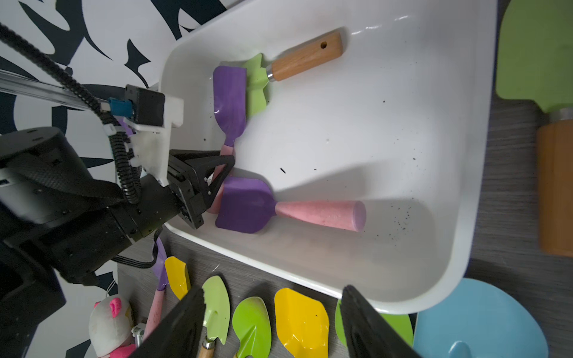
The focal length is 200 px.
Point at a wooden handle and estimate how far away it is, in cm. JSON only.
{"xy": [305, 57], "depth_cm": 22.0}
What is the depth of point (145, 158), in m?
0.197
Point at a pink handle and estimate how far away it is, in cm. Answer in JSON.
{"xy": [322, 214], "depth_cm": 20.9}
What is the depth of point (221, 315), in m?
0.333
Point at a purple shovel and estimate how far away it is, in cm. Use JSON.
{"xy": [230, 99], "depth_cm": 28.6}
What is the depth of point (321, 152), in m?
0.233
